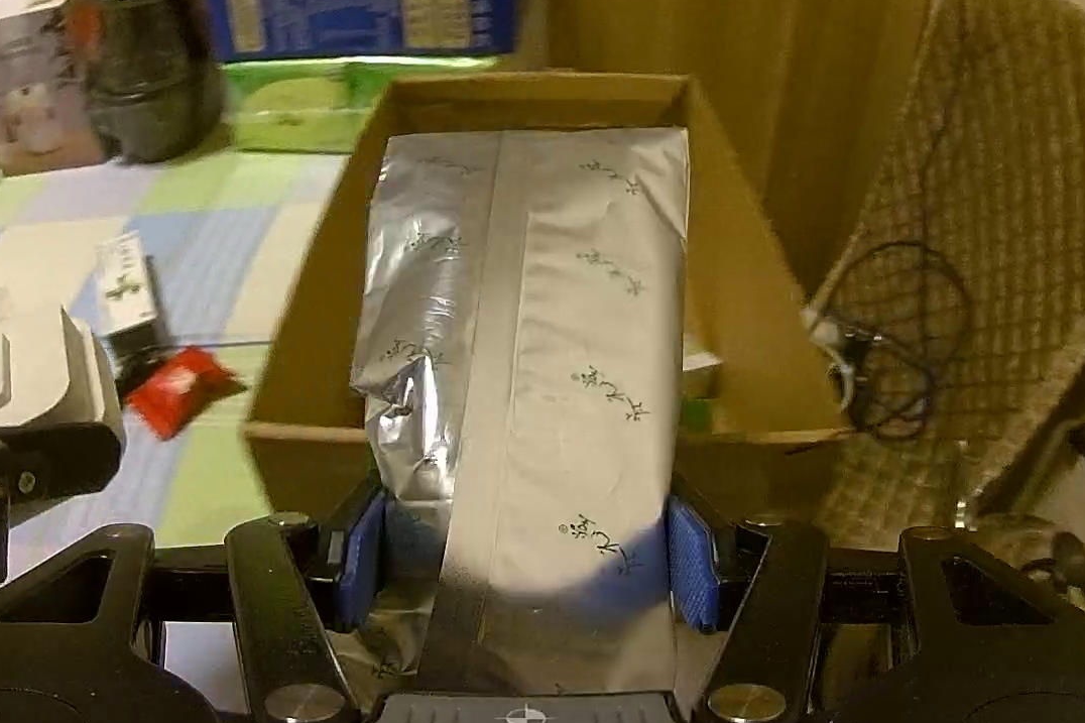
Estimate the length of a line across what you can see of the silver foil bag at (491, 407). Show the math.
Physical size ≈ 5.4 cm
Edge pixels: (366, 403), (676, 413)
Apparent size = sqrt((676 - 366)^2 + (413 - 403)^2) = 310 px
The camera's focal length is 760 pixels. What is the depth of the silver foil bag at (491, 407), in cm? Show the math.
Depth = focal length * physical size / apparent size = 760 * 5.4 / 310 = 13.2 cm
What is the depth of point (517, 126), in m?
0.51
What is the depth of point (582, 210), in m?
0.15
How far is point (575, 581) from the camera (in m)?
0.11
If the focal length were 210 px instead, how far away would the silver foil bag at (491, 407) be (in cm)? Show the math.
Depth = focal length * physical size / apparent size = 210 * 5.4 / 310 = 3.7 cm
